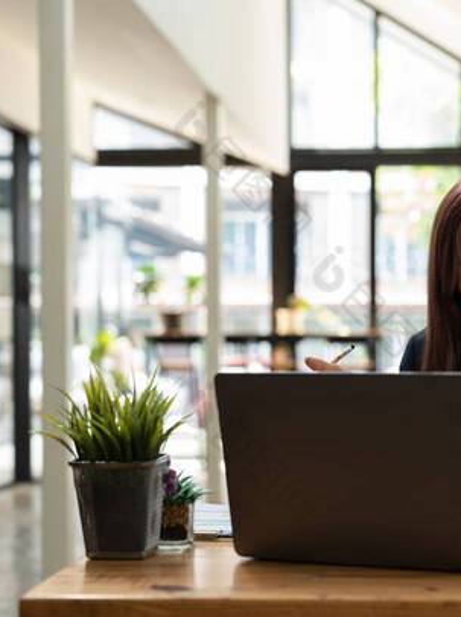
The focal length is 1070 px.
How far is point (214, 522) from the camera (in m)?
1.670
